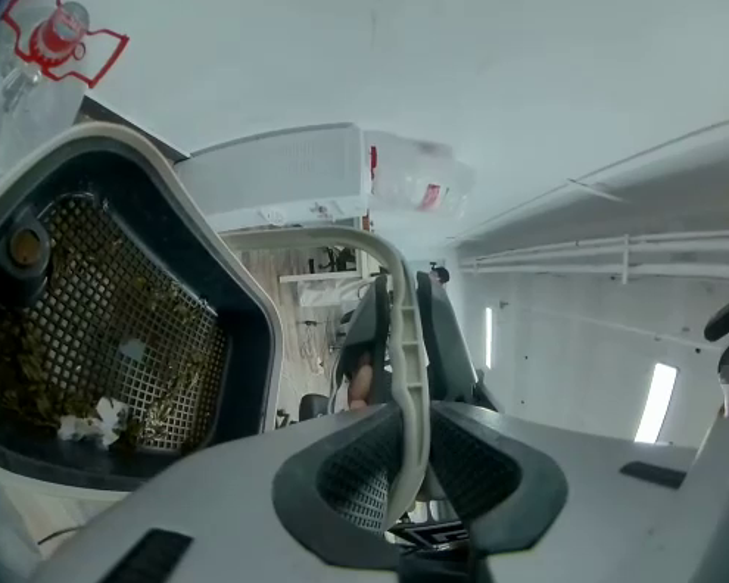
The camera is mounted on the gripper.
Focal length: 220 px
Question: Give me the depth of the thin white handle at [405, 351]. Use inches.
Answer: Approximately 4.3 inches.

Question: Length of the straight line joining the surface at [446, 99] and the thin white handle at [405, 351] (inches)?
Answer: I'd say 32.2 inches.

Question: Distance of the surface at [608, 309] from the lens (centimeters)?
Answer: 149.9 centimeters or so.

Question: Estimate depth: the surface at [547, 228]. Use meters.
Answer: Approximately 1.955 meters.

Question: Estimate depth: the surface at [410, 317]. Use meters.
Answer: 0.114 meters or so.

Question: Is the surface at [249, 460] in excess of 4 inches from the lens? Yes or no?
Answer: no

